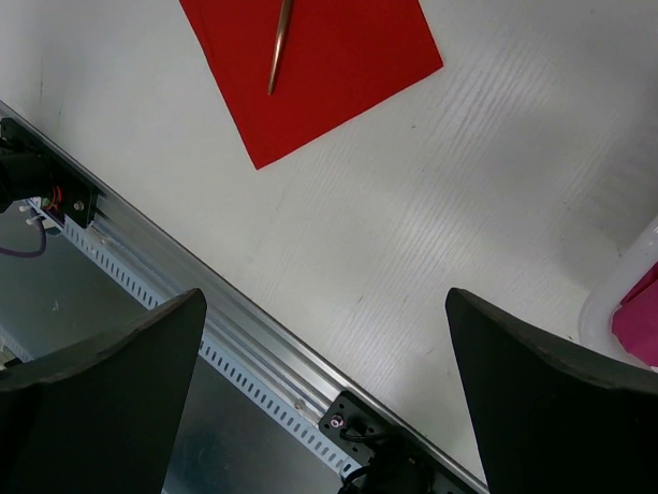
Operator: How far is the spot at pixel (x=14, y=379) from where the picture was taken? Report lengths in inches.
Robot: approximately 2.6 inches
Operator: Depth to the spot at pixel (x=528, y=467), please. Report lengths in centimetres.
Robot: approximately 8.8 centimetres
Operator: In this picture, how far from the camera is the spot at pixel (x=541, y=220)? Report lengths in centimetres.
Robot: approximately 32.2 centimetres
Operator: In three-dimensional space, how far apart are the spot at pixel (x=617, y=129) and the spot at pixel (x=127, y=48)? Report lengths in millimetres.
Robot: approximately 486 millimetres
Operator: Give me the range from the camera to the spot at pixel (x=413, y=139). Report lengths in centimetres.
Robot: approximately 34.7 centimetres
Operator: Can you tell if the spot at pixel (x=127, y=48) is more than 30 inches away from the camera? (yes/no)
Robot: no
